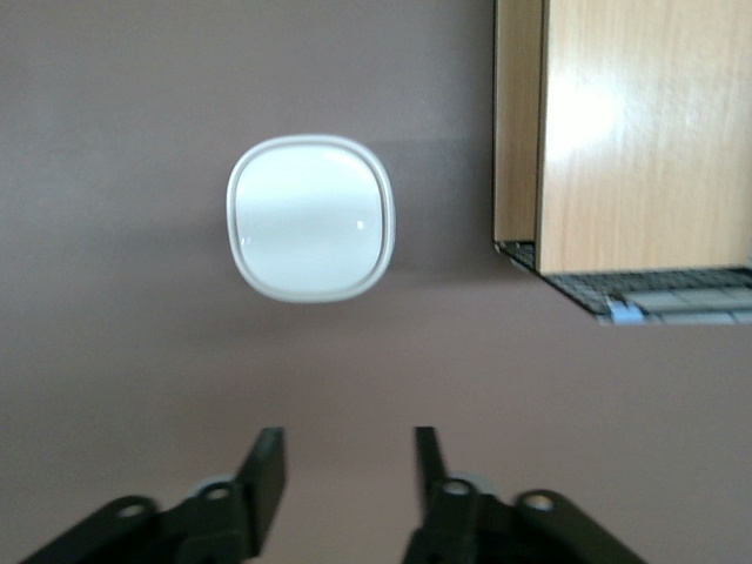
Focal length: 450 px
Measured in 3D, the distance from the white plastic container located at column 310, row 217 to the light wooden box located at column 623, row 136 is 23.2 cm.
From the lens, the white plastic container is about 35.3 cm away.
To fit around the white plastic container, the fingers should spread 13.0 cm.
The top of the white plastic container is 13.8 cm above the table.
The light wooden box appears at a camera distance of 31.1 cm.
